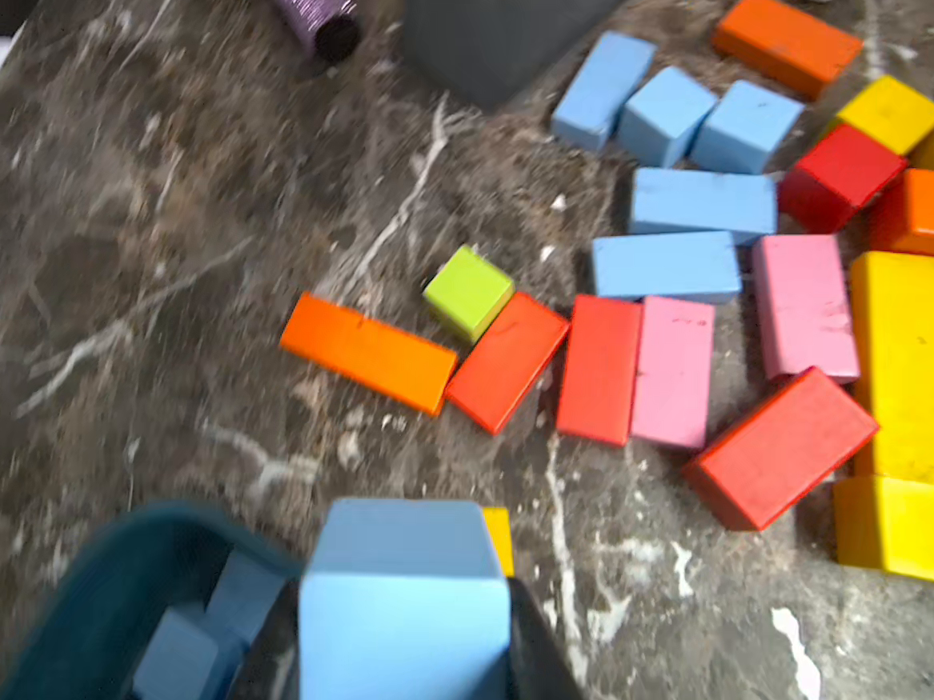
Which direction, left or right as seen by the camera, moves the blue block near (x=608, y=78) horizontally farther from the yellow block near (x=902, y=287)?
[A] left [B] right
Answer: [A] left
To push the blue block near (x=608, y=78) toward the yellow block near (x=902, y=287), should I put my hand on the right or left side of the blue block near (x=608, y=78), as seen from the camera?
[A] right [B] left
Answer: [B] left
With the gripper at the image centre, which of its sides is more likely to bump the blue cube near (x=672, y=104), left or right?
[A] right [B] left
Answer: [A] right
